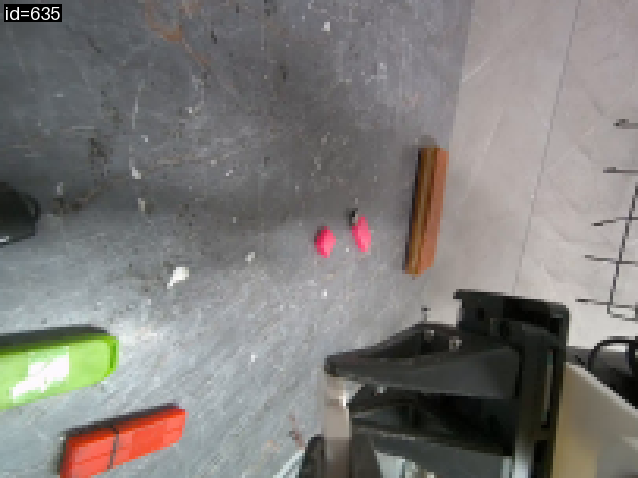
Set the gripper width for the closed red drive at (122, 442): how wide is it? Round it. 2 centimetres or so.
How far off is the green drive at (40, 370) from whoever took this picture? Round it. I'd estimate 12 centimetres.
